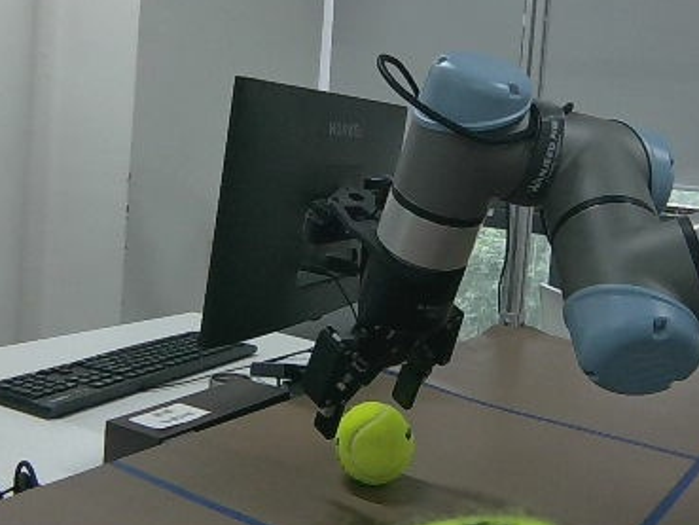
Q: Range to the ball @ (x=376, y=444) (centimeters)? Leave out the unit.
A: 73
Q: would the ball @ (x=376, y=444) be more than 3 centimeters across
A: Yep.
